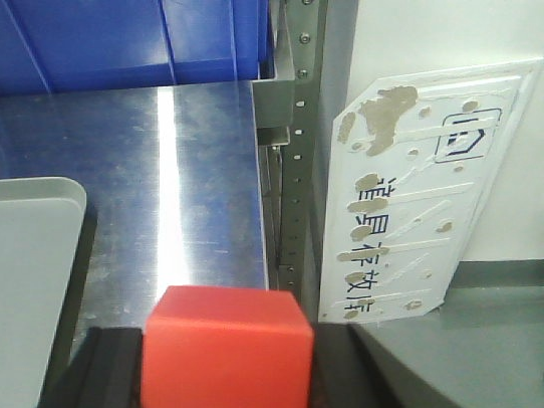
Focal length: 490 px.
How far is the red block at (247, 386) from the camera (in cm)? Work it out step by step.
Actual size ≈ 3.1 cm
Opposite edges: (141, 381), (307, 389)
Size in the image = √((307 − 141)² + (389 − 381)²) = 166 px
Depth = focal length × actual size ÷ size in the image = 490 × 3.1 ÷ 166 = 9.2 cm
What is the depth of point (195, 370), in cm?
9.3
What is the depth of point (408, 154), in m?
0.833
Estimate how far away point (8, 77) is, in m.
0.515
